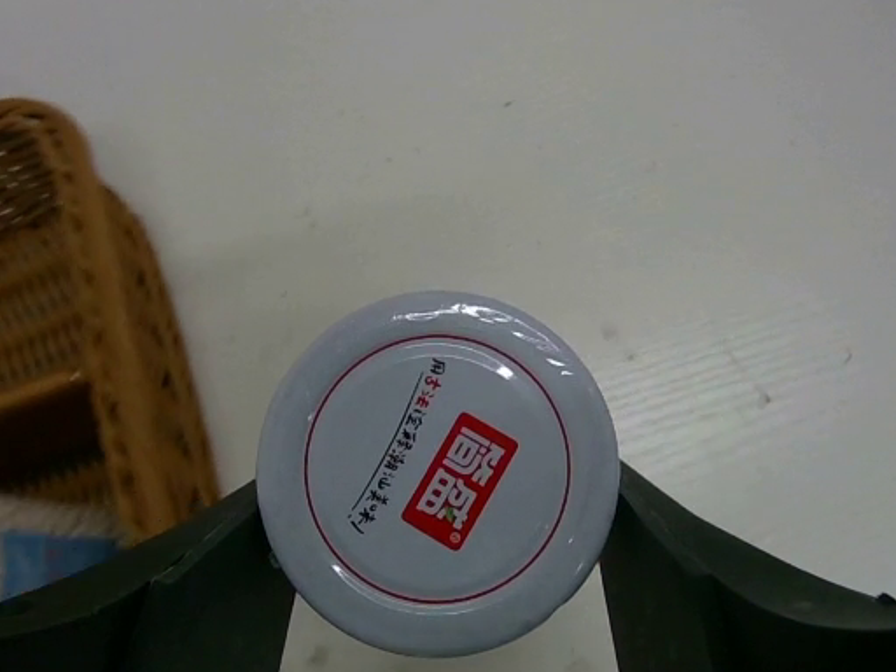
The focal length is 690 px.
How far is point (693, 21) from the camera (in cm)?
32.3
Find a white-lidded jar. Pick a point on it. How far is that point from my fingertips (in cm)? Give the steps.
Where the fingertips would meet: pixel (449, 477), depth ~ 14.9 cm
White-lidded jar: pixel (434, 461), depth ~ 11.0 cm
Ahead = object depth - fingertip depth = 11.0 - 14.9 = -3.9 cm
Right of the fingertips ~ -0.1 cm
Down from the fingertips ~ -0.8 cm
Distance = sqrt(ahead**2 + right**2 + down**2) = sqrt((-3.9)**2 + (-0.1)**2 + (-0.8)**2) = 4.0 cm
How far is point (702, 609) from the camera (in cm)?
7.8
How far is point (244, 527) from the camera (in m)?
0.11
